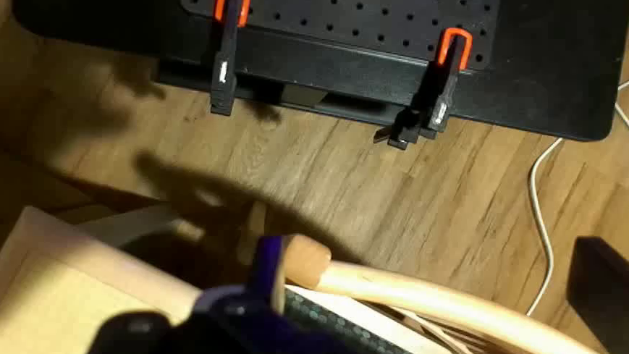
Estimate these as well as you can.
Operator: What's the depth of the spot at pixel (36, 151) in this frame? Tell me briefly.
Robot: Looks like 3.9 ft.
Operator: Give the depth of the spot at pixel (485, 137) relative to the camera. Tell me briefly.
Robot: It's roughly 4.4 ft from the lens.
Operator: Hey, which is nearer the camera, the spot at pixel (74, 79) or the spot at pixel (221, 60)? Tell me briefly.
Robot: The spot at pixel (221, 60) is closer.
